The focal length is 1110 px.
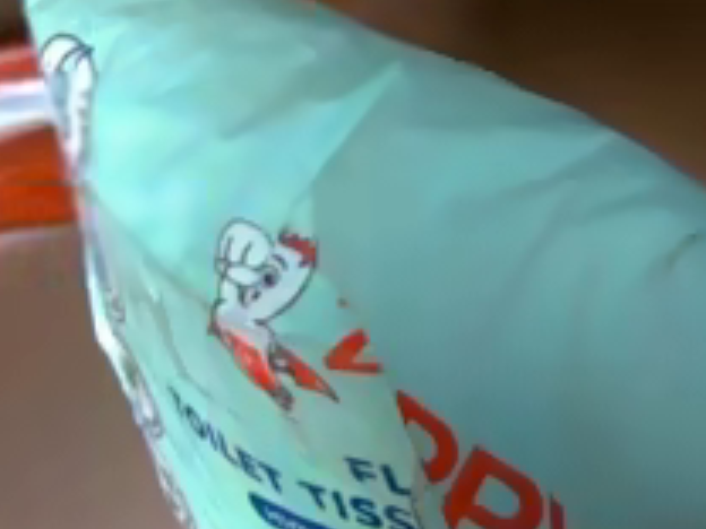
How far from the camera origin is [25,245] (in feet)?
0.844

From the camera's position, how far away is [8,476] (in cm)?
26.0

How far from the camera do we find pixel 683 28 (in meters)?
0.227

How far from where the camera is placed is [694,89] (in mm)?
227

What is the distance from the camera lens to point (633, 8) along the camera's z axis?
0.752 ft

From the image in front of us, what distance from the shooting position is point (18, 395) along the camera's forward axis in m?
0.259

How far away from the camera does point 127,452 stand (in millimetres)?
254
